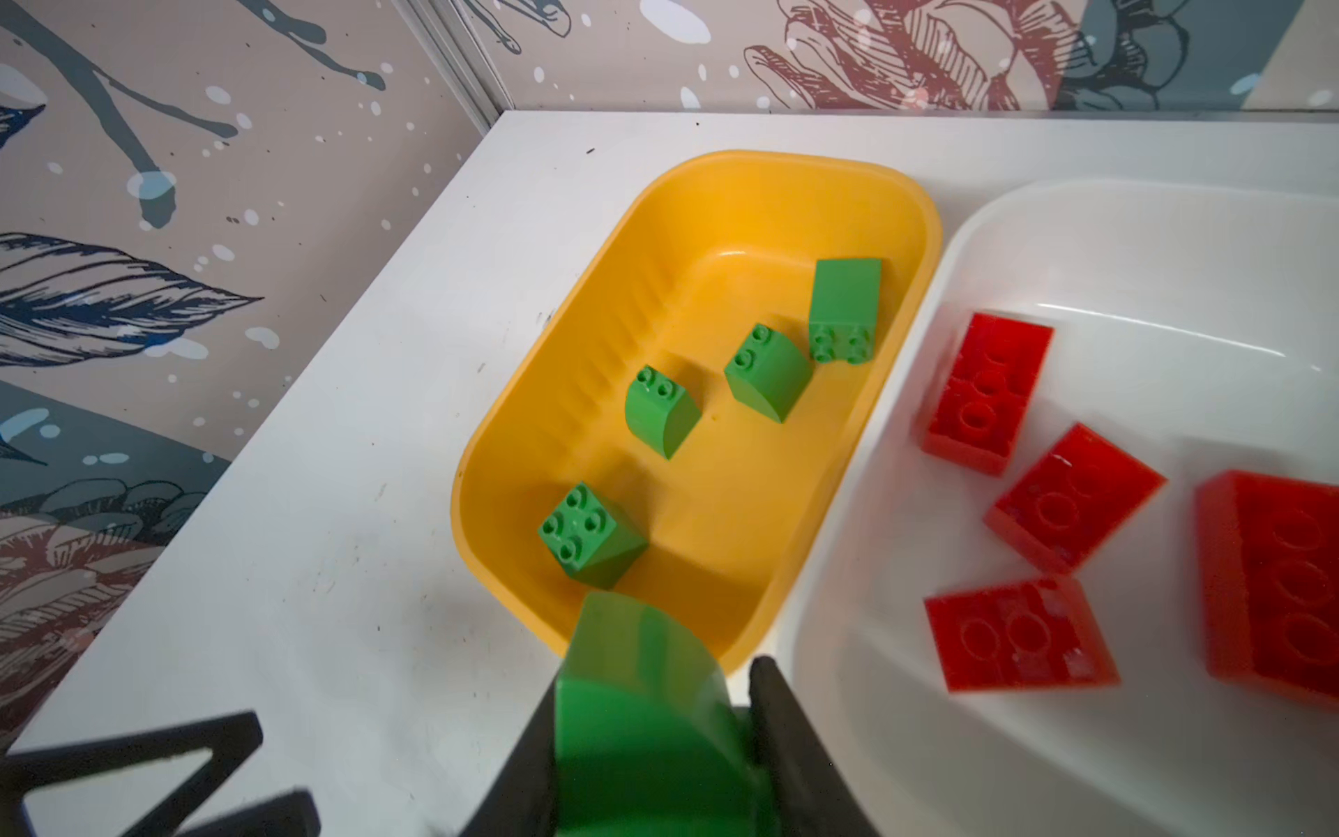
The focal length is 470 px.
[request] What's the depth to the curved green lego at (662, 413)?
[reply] Roughly 24.5 cm.
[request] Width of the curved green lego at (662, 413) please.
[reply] The curved green lego at (662, 413): about 3.9 cm.
